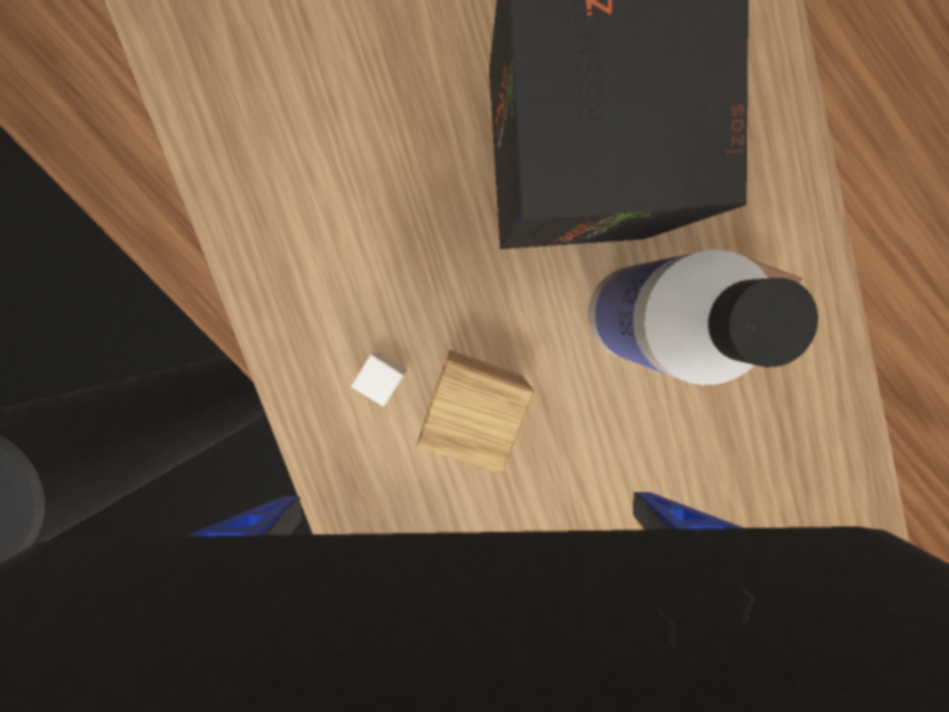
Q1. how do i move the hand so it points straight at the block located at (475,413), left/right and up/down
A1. Go 0.4 centimetres to the right and 0.5 centimetres up.

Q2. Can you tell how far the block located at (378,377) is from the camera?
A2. About 24.4 centimetres from the camera.

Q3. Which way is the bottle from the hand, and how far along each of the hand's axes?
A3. Approximately 8.7 centimetres to the right, 5.4 centimetres up and 3.7 centimetres forward.

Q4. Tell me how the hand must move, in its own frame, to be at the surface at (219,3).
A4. The surface at (219,3) is 13.5 centimetres to the left, 22.3 centimetres up and 13.7 centimetres forward.

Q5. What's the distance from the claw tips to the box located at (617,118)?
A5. 14.5 centimetres away.

